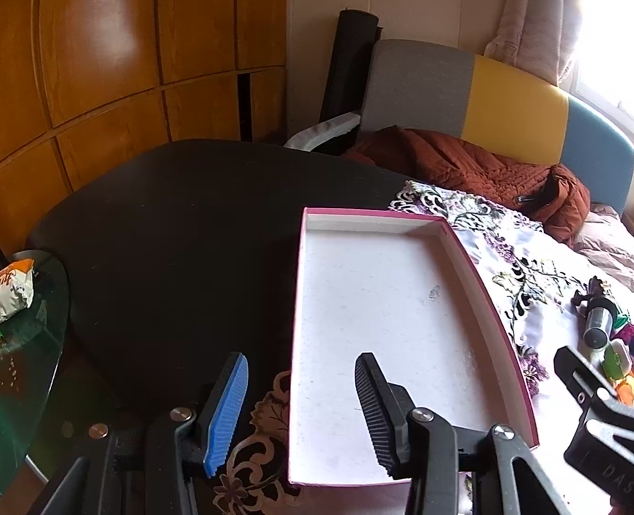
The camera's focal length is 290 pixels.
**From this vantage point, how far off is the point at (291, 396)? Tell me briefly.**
16.8 cm, roughly.

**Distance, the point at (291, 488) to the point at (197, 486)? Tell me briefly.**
My estimate is 7.3 cm.

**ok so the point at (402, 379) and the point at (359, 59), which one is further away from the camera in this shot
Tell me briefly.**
It would be the point at (359, 59).

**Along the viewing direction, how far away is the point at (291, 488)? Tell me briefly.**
Its depth is about 14.7 cm.

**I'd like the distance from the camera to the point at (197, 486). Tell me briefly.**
Estimated at 14.8 cm.

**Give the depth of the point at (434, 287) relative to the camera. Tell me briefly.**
Roughly 29.5 cm.

